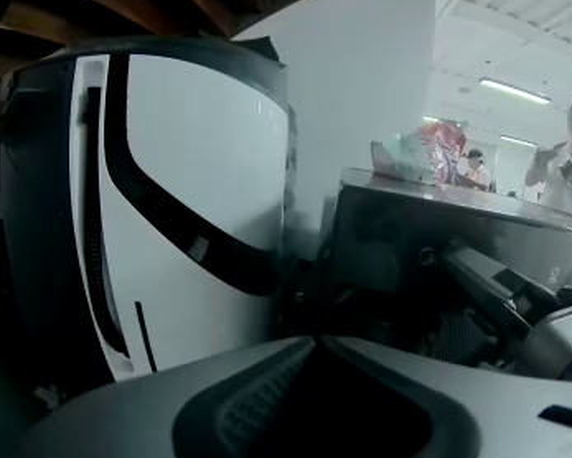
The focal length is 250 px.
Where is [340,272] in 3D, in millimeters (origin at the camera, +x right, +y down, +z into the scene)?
(46, 38, 209)

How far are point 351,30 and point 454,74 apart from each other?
274.6 centimetres

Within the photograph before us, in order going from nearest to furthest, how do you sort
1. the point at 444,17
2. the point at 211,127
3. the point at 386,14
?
the point at 211,127
the point at 386,14
the point at 444,17

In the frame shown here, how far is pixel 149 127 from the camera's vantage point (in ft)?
1.233

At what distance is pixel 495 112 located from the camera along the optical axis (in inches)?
121.56

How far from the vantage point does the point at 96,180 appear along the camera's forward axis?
0.390 metres

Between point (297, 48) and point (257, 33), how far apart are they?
0.300m

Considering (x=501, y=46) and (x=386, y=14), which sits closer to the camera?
(x=386, y=14)

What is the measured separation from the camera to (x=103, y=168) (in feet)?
1.267

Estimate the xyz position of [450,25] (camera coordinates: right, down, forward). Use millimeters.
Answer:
(1642, -2094, 1778)

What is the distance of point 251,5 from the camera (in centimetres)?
124.8

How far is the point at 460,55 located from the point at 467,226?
146.26 inches

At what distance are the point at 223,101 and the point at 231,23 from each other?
1.561 m

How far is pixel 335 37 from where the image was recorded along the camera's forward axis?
142.7cm

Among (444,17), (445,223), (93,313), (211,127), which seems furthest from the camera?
(444,17)

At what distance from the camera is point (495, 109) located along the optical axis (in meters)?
3.114

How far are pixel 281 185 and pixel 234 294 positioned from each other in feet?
0.790

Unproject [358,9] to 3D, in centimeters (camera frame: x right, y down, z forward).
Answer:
(46.9, -153.1, 133.5)

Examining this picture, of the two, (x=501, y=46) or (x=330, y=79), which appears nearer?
(x=330, y=79)

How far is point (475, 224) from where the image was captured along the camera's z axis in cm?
17.6

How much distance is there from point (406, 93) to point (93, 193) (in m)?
1.846

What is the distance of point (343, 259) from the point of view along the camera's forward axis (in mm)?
208

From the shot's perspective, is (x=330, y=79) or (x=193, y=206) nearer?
(x=193, y=206)
